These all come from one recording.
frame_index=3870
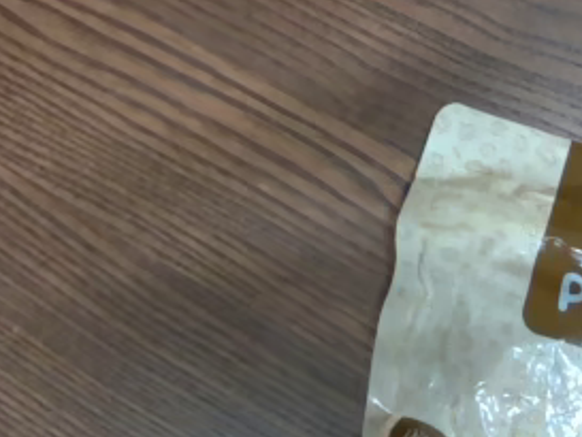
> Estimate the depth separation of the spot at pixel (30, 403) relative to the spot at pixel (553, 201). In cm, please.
5.1
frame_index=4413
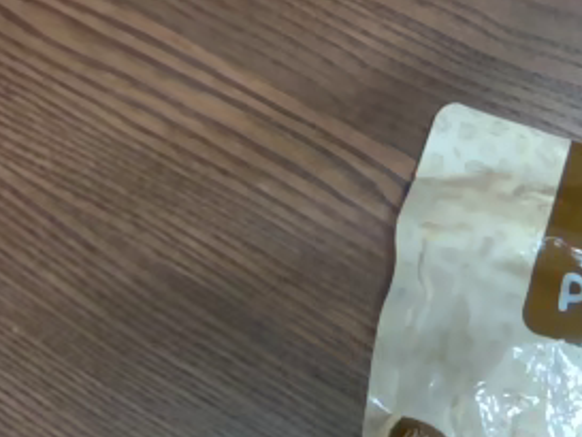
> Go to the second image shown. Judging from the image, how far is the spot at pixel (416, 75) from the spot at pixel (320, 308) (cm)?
8.3
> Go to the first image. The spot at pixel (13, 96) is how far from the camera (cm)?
26.0
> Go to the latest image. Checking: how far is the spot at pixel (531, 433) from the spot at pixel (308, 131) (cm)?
11.9
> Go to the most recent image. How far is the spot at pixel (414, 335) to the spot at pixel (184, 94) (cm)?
11.2
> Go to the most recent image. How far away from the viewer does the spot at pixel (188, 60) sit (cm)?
24.3
